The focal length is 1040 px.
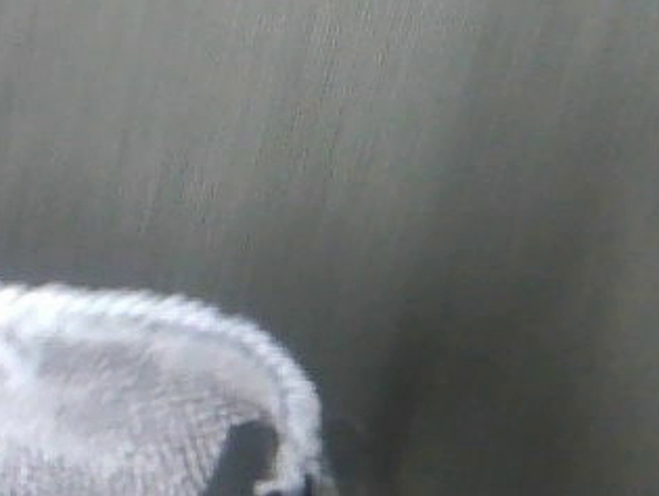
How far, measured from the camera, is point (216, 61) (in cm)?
22.2

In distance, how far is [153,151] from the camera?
8.54 inches

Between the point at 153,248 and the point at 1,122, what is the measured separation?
0.134ft

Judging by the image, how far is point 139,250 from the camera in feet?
0.70

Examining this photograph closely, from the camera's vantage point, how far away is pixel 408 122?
22.4 cm

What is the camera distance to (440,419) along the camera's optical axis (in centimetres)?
21.4

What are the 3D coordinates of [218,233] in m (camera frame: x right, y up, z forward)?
(-0.023, 0.003, 0.216)

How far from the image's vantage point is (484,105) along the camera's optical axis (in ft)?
0.75

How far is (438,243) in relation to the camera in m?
0.22

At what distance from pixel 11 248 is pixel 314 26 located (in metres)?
0.08

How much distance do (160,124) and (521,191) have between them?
0.257 feet

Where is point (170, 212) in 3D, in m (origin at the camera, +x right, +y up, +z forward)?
(-0.033, 0.007, 0.215)

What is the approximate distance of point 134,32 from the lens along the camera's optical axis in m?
0.22

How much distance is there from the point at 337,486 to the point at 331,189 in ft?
0.41

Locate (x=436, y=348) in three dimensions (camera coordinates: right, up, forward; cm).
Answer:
(2.2, -2.1, 21.7)

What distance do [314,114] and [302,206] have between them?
2.0 centimetres

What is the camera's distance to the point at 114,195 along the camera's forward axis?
0.21 metres

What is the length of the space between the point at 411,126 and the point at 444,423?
0.06 m
